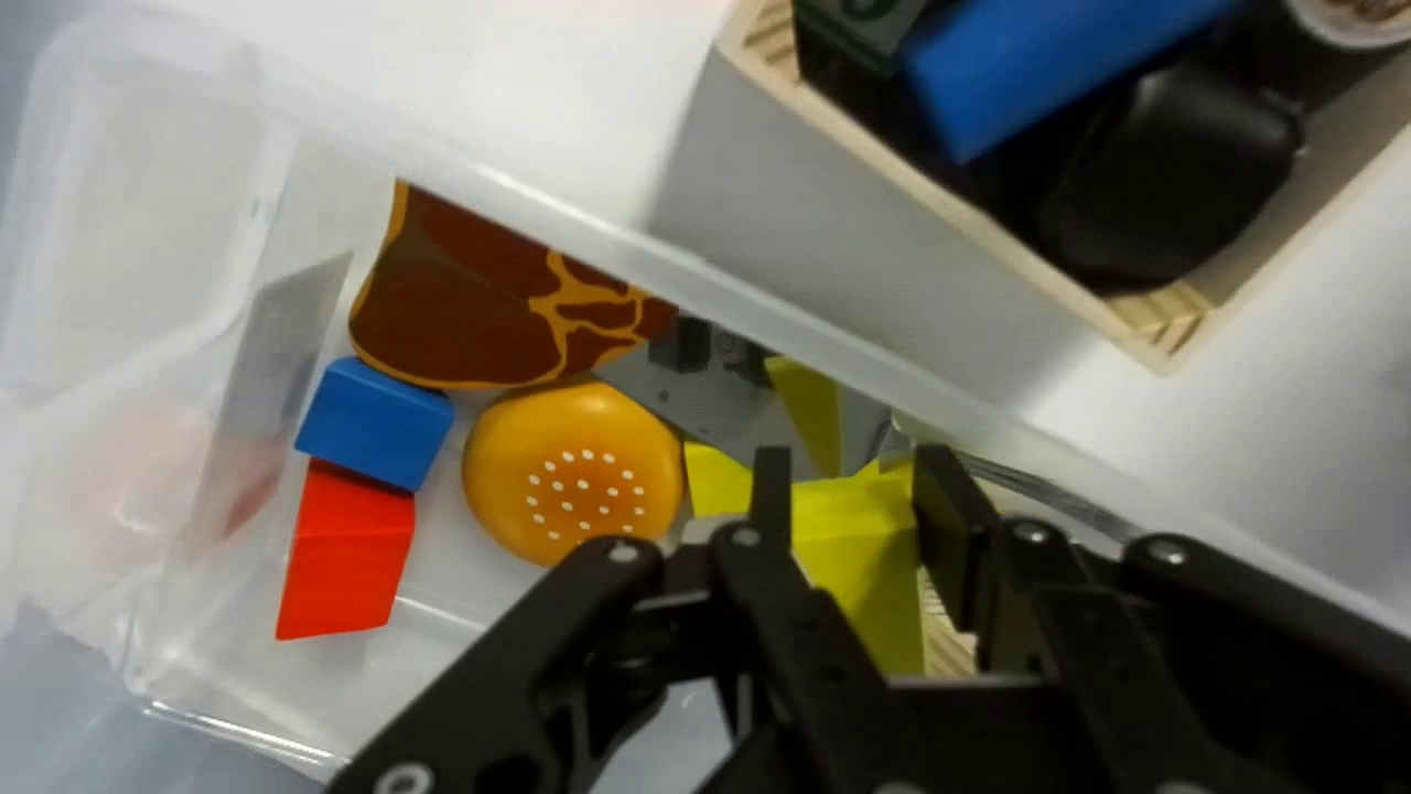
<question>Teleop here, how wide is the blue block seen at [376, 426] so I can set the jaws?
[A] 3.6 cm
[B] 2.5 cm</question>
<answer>A</answer>
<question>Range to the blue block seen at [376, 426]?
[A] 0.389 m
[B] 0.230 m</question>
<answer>B</answer>
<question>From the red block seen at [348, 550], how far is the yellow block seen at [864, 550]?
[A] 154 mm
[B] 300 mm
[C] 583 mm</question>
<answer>A</answer>
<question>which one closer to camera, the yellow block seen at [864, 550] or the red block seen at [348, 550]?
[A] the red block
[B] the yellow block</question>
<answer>B</answer>
